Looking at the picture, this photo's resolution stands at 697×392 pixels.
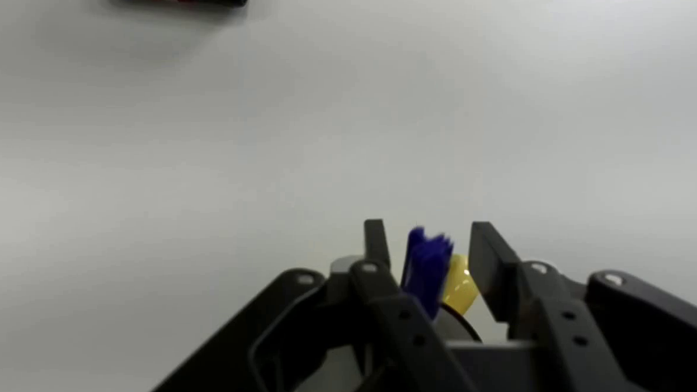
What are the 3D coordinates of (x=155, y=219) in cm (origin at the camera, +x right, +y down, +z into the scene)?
(-11.5, 1.4, 25.9)

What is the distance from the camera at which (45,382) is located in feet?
0.782

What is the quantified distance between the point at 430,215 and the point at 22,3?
11.19 inches

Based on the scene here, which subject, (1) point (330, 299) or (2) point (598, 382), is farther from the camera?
(1) point (330, 299)

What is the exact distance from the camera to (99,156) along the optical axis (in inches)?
10.26

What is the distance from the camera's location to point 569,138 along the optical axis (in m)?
0.297

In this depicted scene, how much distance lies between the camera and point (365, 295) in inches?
4.28

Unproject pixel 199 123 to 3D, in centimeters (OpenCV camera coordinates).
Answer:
(-9.3, -4.5, 27.1)

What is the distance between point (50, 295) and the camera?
24.5 centimetres

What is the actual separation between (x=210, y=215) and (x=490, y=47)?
0.220 meters

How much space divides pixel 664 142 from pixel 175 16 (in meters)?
0.343

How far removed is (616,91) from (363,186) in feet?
0.646

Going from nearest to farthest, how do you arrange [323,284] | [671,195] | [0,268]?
[323,284]
[0,268]
[671,195]

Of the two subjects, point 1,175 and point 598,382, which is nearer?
point 598,382

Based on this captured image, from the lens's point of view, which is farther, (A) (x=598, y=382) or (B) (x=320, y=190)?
(B) (x=320, y=190)

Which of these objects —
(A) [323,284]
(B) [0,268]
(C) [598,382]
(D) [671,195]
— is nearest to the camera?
(C) [598,382]

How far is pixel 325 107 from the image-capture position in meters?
0.282

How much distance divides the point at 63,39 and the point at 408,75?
217 mm

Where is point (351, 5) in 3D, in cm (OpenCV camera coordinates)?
(0.2, -13.1, 29.6)

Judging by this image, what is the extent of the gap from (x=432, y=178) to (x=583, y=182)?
0.105 metres

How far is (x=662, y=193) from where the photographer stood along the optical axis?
0.295 m

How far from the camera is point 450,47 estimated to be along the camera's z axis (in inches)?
11.76

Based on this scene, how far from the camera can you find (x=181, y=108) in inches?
10.69
